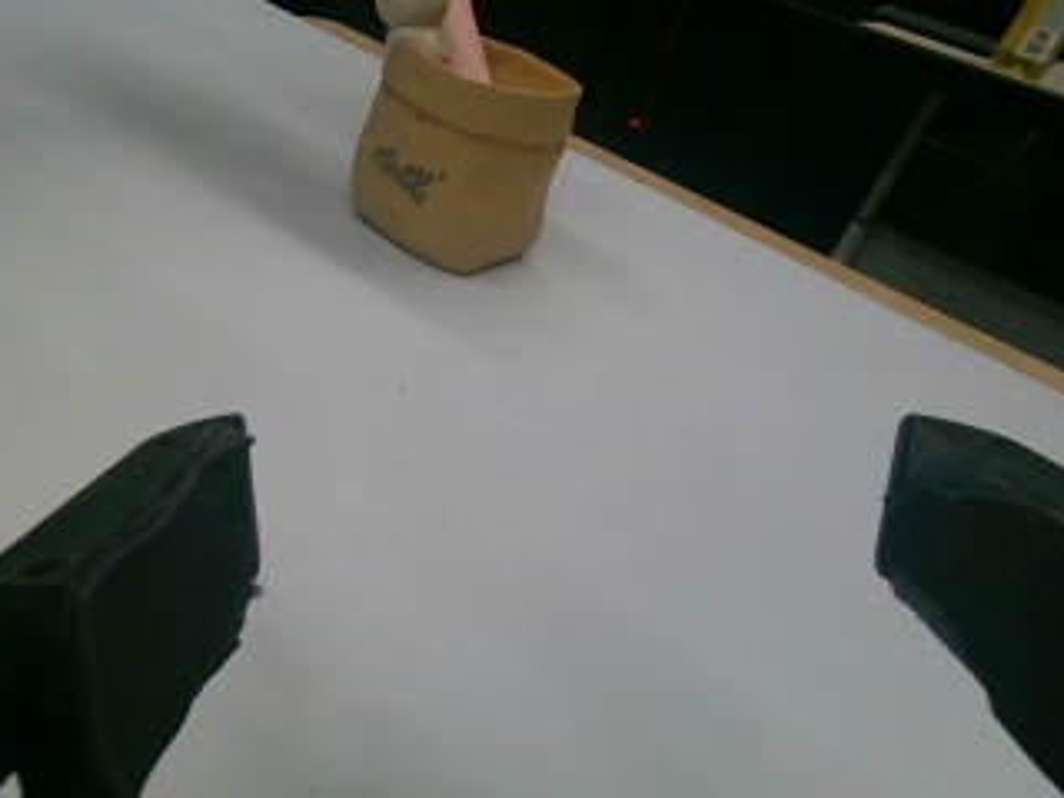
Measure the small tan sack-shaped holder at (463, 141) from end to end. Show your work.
Physical size ≈ 9.9 cm
Edges: (425, 259), (497, 44)
Size in the image = √((497 - 425)² + (259 - 44)²) = 227 px
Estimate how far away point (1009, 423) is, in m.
0.319
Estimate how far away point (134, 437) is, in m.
0.187
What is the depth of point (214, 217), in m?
0.287
